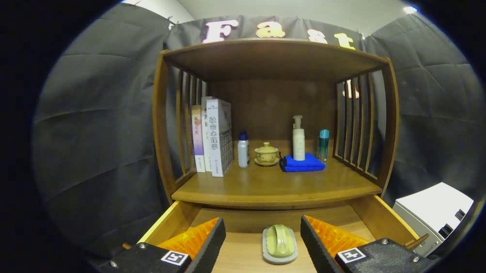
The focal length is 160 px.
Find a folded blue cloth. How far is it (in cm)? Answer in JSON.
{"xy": [302, 163], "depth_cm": 50.2}
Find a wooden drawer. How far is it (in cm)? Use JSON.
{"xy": [384, 216], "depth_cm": 25.2}
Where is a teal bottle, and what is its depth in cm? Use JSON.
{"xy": [324, 144], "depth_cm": 53.1}
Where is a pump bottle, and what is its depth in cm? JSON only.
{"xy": [298, 138], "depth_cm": 54.2}
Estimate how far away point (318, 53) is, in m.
0.279
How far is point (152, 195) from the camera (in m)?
0.775
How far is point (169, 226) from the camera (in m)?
0.265
